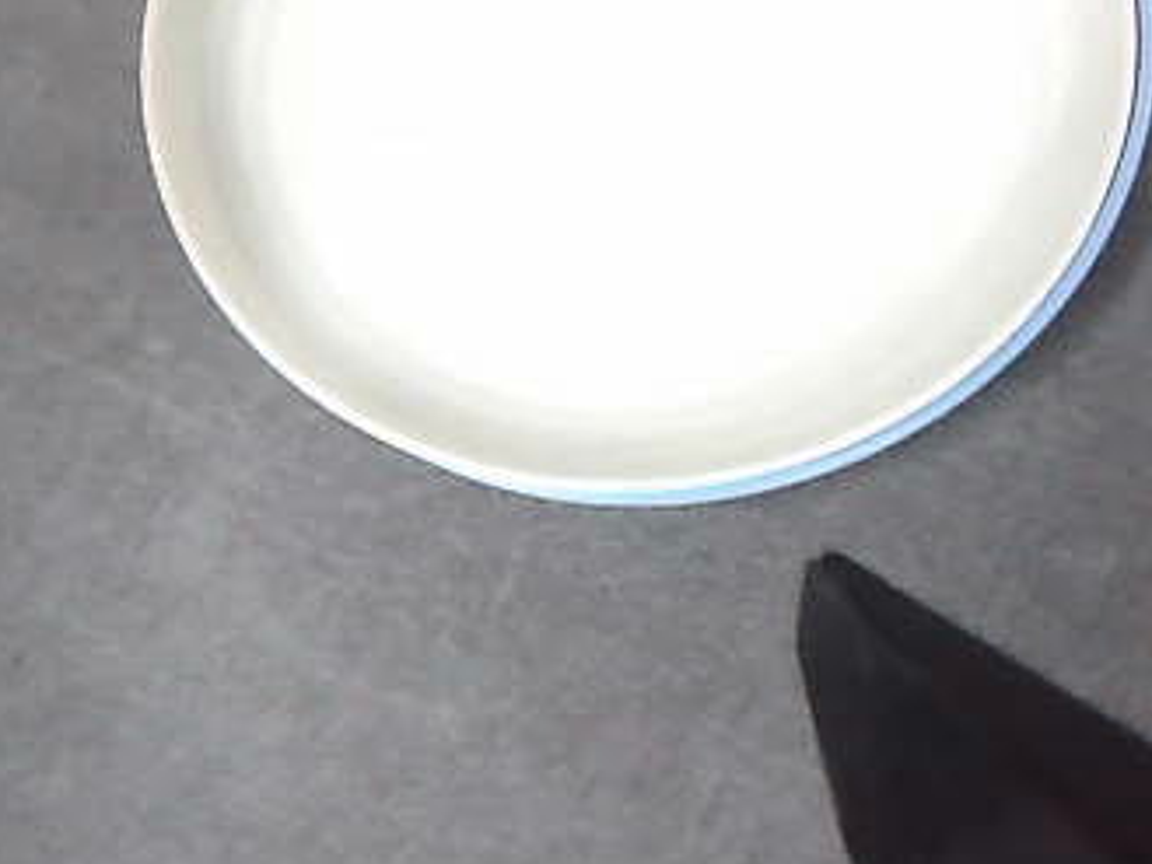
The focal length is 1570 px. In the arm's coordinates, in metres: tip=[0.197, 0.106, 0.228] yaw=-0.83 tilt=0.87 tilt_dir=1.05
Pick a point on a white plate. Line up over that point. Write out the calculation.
White plate: at (642, 47)
Spot straight below the gripper: (708, 841)
Offset right in the image ≈ 0.002 m
Offset up in the image ≈ 0.168 m
Image right, in the arm's axes = (cos(yaw), sin(yaw)) = (cos(-0.83), sin(-0.83)) = (0.675, -0.738)
Image up, in the arm's axes = (-sin(yaw), cos(yaw)) = (0.738, 0.675)
Move = offset right × image right + offset up × image up = 0.002 × (0.675, -0.738) + 0.168 × (0.738, 0.675) = (0.125, 0.112) m
Target = tip + move = (0.197, 0.106) + (0.125, 0.112) = (0.322, 0.218) m
Distance to move = √(0.125² + 0.112²) = 0.168 m
Already lined up (within 0.02 m)? 0.168 ≥ 0.02, so no
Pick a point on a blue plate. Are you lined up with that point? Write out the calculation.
Blue plate: at (1125, 96)
Spot straight below the gripper: (708, 841)
Offset right in the image ≈ 0.094 m
Offset up in the image ≈ 0.132 m
Image right, in the arm's axes = (cos(yaw), sin(yaw)) = (cos(-0.83), sin(-0.83)) = (0.675, -0.738)
Image up, in the arm's axes = (-sin(yaw), cos(yaw)) = (0.738, 0.675)
Move = offset right × image right + offset up × image up = 0.094 × (0.675, -0.738) + 0.132 × (0.738, 0.675) = (0.161, 0.020) m
Target = tip + move = (0.197, 0.106) + (0.161, 0.020) = (0.358, 0.126) m
Distance to move = √(0.161² + 0.020²) = 0.162 m
Lined up (within 0.02 m)? 0.162 ≥ 0.02, so no
